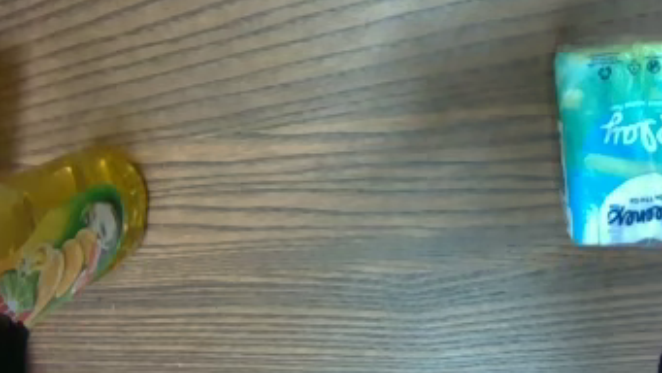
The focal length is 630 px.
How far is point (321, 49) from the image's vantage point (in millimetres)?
265

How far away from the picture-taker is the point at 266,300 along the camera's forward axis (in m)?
0.311

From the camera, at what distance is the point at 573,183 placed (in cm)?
22.4

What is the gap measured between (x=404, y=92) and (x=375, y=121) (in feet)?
0.059

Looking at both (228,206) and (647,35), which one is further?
(228,206)

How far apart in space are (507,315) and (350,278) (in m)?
0.072

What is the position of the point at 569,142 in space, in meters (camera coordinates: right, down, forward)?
(0.085, -0.016, 0.219)

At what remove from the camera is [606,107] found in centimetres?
20.8

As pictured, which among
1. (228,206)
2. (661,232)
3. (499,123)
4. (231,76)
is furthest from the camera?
(228,206)

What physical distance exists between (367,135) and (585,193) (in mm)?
93

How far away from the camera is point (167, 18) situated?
0.280 metres

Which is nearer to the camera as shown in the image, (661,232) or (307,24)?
(661,232)

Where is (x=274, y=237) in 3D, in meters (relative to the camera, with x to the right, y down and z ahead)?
(-0.026, 0.023, 0.300)

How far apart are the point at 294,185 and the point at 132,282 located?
0.343 ft

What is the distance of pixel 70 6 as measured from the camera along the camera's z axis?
291 mm

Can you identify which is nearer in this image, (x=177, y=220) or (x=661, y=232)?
(x=661, y=232)

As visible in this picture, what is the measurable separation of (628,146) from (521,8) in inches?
2.70

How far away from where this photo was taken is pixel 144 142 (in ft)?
0.992

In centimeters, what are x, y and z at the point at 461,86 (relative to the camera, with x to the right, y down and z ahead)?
(5.4, -4.1, 25.5)

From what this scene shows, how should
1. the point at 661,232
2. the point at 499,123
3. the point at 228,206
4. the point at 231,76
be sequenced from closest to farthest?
the point at 661,232 < the point at 499,123 < the point at 231,76 < the point at 228,206

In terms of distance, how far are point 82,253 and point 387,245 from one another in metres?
0.129

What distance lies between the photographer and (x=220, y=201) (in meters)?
0.301

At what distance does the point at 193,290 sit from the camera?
0.321 meters
